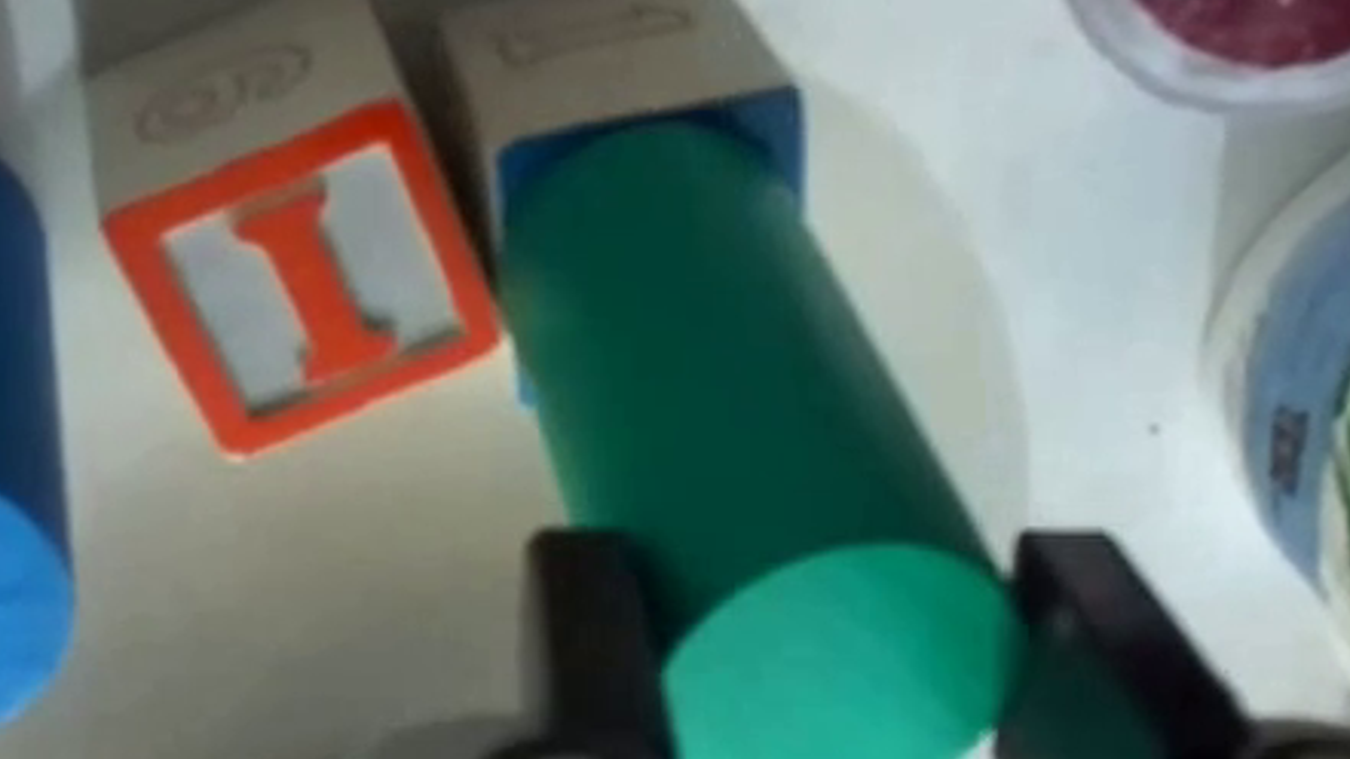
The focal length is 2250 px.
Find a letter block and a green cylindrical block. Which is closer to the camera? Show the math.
Letter block: pixel (289, 243), depth ≈ 20.2 cm
Green cylindrical block: pixel (739, 448), depth ≈ 16.4 cm
Depths: 16.4 < 20.2
Answer: green cylindrical block
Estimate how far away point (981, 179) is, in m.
0.248
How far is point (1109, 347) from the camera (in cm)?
26.4
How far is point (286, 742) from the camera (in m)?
0.278
